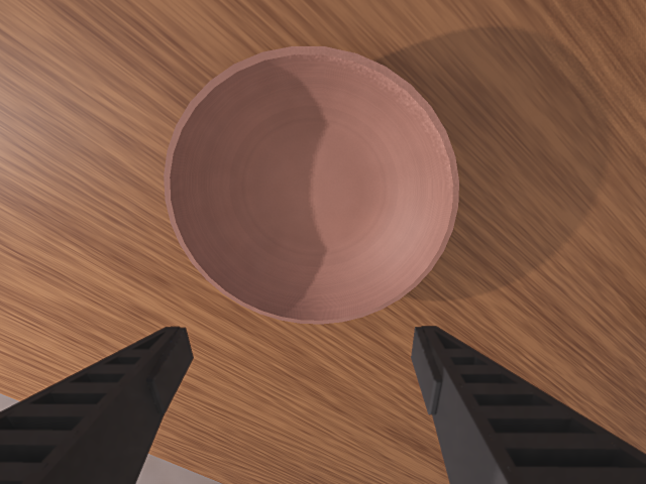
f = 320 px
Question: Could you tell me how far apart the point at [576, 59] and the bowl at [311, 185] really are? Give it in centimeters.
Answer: ~15.2 centimeters

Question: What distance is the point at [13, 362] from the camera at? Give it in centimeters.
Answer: ~28.6 centimeters

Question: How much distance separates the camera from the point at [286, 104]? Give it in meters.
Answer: ~0.166 meters

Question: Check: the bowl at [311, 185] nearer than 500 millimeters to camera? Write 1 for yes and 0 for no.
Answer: 1

